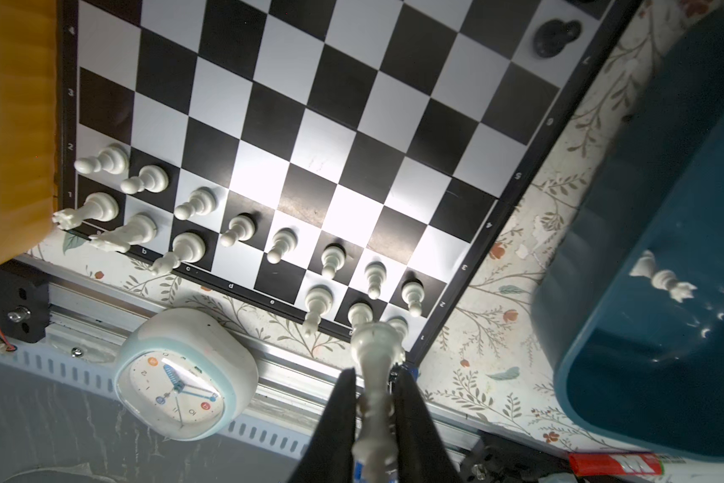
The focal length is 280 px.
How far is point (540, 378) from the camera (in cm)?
24.8
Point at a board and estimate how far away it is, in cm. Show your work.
Location: (365, 108)
Endpoints: (60, 171), (535, 171)
Apparent span = 535 − 60 = 475 px
Actual span ≈ 30.1 cm
Depth = focal length × actual span / apparent span = 280 × 30.1 / 475 = 17.7 cm
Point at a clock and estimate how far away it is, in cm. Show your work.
Location: (186, 376)
Endpoints: (135, 330), (231, 420)
Apparent span = √((231 − 135)² + (420 − 330)²) = 132 px
Actual span ≈ 9.8 cm
Depth = focal length × actual span / apparent span = 280 × 9.8 / 132 = 20.8 cm
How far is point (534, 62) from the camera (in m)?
0.150
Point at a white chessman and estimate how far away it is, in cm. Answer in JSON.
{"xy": [99, 208], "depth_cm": 18.0}
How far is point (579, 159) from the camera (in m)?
0.182
